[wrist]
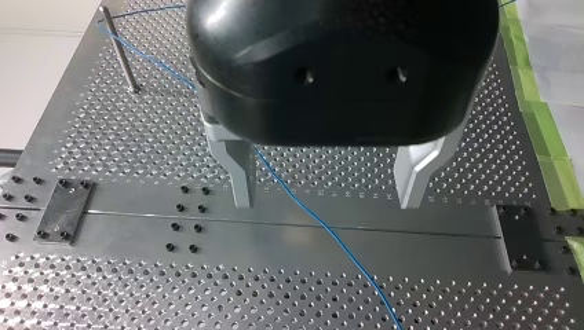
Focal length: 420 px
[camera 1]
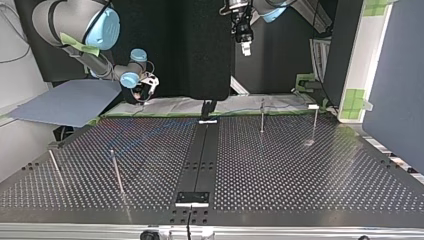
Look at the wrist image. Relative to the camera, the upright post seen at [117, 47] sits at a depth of six hundred thirty-four millimetres.
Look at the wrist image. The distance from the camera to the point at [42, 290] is five hundred sixteen millimetres.
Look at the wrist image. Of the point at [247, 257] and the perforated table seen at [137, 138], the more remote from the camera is the perforated table seen at [137, 138].
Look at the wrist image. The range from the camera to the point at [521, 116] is seven hundred one millimetres.
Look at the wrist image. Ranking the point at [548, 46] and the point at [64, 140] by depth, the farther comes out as the point at [548, 46].
